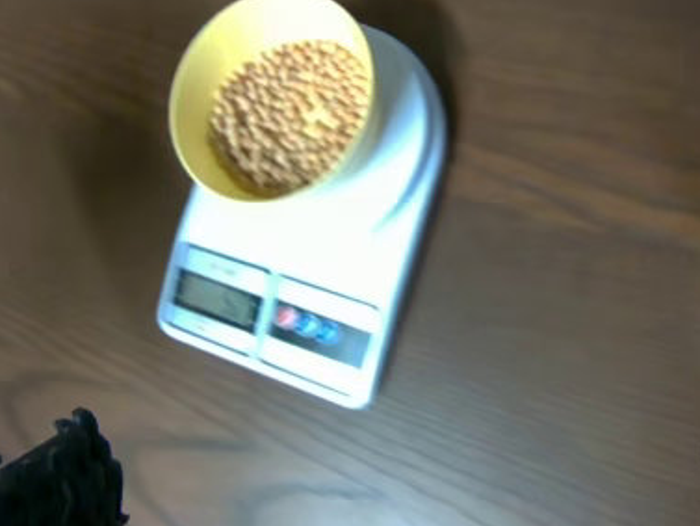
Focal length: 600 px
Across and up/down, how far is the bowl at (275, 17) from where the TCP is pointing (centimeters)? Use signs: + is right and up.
[-6.6, +4.3]
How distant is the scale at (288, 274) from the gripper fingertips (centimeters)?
27.6
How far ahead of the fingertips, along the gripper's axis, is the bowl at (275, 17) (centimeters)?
28.2
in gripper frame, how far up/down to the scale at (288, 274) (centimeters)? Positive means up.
-10.0
